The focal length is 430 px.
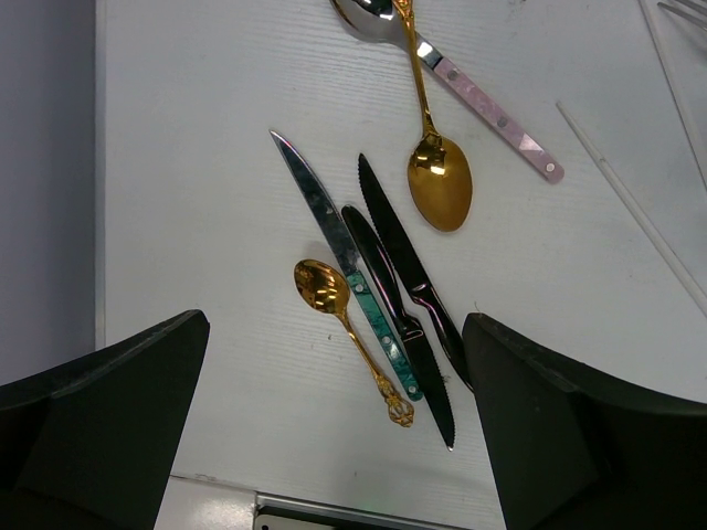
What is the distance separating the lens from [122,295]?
355 mm

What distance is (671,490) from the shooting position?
0.06 meters

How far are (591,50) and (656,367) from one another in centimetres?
23.6

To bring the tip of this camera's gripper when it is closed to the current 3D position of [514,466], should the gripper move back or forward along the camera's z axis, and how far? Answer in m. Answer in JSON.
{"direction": "back", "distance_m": 0.045}

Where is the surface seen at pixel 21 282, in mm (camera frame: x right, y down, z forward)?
(-243, 8, 317)

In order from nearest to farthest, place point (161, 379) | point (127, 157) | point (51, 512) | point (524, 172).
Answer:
point (51, 512)
point (161, 379)
point (524, 172)
point (127, 157)

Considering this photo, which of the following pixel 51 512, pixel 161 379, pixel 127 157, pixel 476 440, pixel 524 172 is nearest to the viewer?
pixel 51 512

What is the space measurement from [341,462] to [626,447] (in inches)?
13.44

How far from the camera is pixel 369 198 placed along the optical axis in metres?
0.32

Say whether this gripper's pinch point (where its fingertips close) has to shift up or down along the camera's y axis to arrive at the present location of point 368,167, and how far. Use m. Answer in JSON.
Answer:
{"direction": "up", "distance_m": 0.092}

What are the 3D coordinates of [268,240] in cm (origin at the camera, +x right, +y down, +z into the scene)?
(-6.1, -2.4, 33.2)

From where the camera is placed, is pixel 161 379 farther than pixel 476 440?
No

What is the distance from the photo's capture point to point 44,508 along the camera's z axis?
0.07 m

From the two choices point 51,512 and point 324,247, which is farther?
point 324,247

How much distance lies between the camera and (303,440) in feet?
1.21

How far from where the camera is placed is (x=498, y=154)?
30.2 cm

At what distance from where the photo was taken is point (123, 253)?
13.63 inches

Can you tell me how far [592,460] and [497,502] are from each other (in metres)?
0.35

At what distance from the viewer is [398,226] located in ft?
1.04

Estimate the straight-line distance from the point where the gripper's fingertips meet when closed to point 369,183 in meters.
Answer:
0.18

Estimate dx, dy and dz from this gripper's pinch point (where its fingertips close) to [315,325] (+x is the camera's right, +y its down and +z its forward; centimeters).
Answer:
(-2.1, 2.5, 19.5)

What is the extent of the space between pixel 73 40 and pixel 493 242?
34.8cm

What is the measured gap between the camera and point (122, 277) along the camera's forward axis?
0.35 meters

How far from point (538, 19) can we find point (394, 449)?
1.109 feet

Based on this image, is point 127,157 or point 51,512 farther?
point 127,157

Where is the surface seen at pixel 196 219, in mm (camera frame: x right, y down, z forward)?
(-119, -41, 334)

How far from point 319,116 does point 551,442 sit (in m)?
0.27
